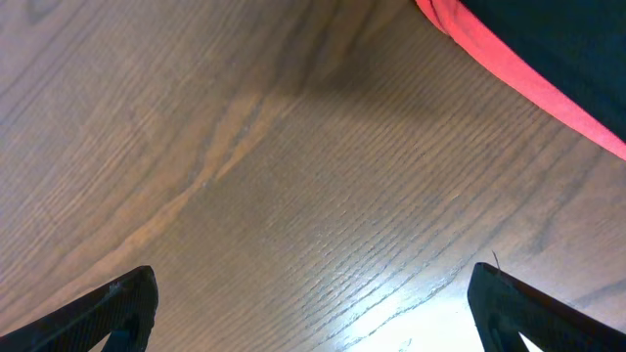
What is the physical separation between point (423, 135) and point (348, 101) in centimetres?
5.7

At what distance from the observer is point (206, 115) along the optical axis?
260 mm

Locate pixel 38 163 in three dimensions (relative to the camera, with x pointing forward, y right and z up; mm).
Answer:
(313, -270, 11)

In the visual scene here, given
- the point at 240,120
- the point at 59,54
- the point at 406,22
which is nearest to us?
the point at 406,22

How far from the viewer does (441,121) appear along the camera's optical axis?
0.21 meters

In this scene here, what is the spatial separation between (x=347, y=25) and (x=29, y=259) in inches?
14.95

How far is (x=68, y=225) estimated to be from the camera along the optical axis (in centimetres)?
30.5

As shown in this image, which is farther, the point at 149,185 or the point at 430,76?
the point at 149,185

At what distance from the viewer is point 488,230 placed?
20.6 cm

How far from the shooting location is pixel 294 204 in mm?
242

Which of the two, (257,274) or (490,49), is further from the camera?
(257,274)

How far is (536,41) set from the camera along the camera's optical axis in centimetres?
18.8

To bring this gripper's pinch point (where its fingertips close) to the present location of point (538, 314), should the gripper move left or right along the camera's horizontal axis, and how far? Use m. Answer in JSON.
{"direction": "right", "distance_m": 0.048}

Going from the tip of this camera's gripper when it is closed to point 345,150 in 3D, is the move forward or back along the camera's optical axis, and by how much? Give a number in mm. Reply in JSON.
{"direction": "forward", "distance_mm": 135}

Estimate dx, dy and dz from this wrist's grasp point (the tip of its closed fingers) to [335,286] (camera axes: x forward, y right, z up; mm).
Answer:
(140, 19, -48)

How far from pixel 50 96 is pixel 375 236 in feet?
1.09

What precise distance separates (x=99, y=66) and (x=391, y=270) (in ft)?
1.01

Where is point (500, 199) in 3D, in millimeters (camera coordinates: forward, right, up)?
(204, 123, -16)

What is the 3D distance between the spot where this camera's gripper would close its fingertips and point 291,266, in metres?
0.15

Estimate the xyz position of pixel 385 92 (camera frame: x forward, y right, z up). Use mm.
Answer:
(221, 53, 57)

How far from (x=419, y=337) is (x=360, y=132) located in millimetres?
150

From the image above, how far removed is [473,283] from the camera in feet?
0.30

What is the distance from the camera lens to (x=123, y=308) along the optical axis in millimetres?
81

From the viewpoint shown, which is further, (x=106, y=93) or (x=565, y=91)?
(x=106, y=93)

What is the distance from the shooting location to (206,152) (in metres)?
0.26

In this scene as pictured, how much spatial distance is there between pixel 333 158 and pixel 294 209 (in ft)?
0.16

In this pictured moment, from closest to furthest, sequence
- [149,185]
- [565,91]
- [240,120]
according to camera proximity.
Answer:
[565,91]
[240,120]
[149,185]
